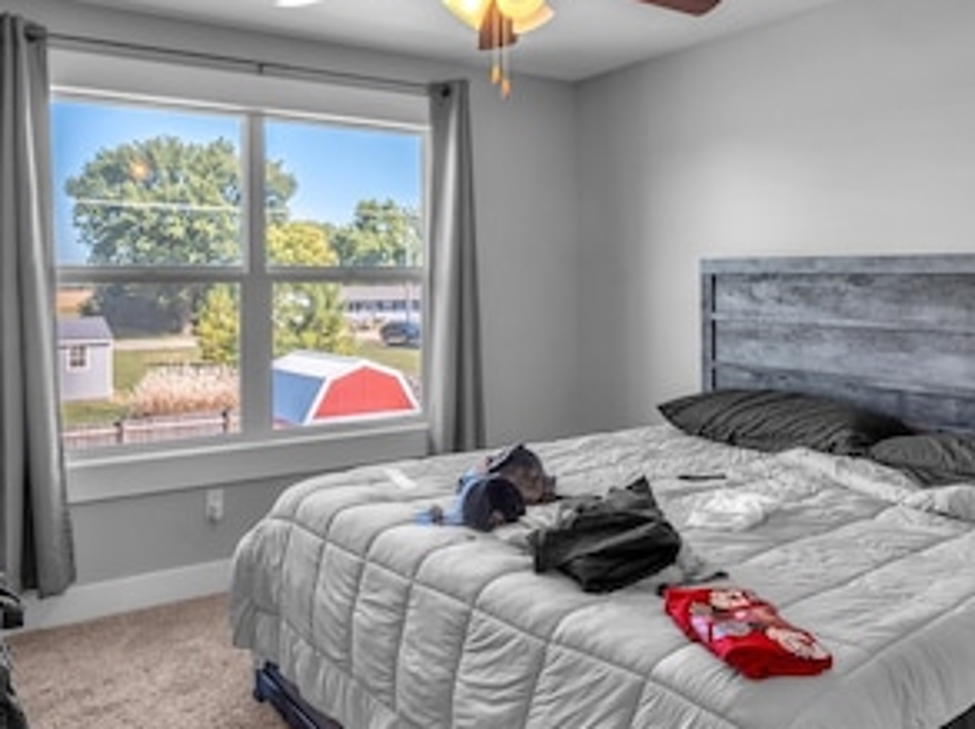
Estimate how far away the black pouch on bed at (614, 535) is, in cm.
203.1
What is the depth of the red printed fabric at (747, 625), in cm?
163.7
